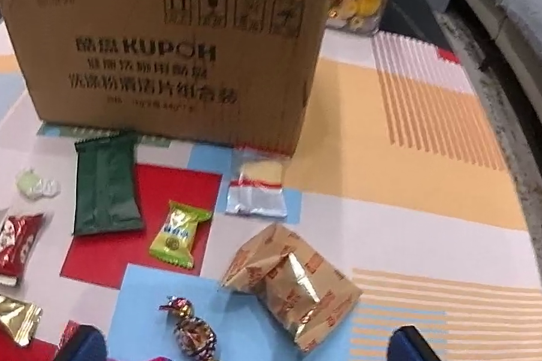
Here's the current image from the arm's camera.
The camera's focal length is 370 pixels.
(1) How wide is the crinkled tan biscuit bag @ (306, 294) where the fingers would close on it?
Solution: About 4.4 cm
(2) depth check: the crinkled tan biscuit bag @ (306, 294) vs the yellow-green packet @ (173, 242), which is farther
Solution: The yellow-green packet
(3) What's your best estimate of how long the crinkled tan biscuit bag @ (306, 294) is?
Solution: About 7.7 cm
(4) How far does the camera sit from the dark green packet @ (107, 204)?
Solution: About 25.7 cm
